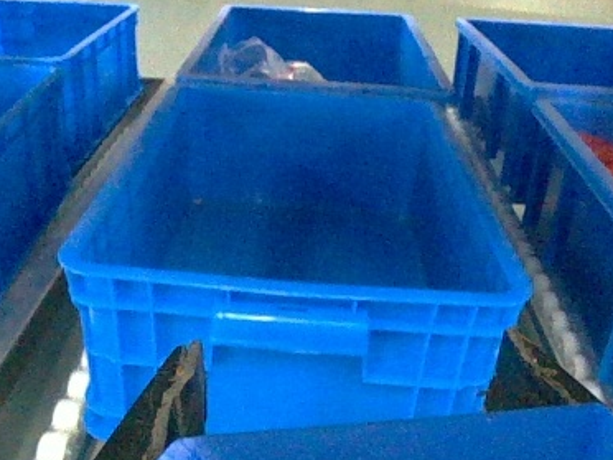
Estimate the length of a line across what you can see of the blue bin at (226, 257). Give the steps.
Actual span ~ 31.6 cm
Opposite edges: (65, 265), (509, 244)
Span in the image = sqrt((509 - 65)**2 + (265 - 244)**2) = 444 px
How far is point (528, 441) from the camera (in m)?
0.073
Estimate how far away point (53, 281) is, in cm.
67.6
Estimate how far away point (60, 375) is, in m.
0.593
